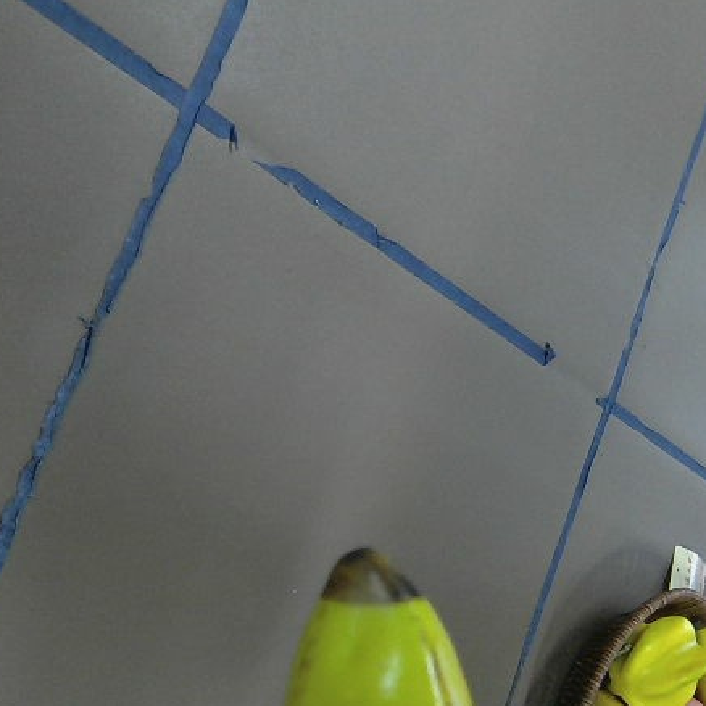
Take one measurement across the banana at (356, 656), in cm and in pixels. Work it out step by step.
Actual size ~ 3.6 cm
Opposite edges: (297, 656), (456, 656)
Apparent size = 456 - 297 = 159 px
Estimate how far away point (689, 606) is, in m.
0.618
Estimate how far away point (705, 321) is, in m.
0.648
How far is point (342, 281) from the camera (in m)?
0.405
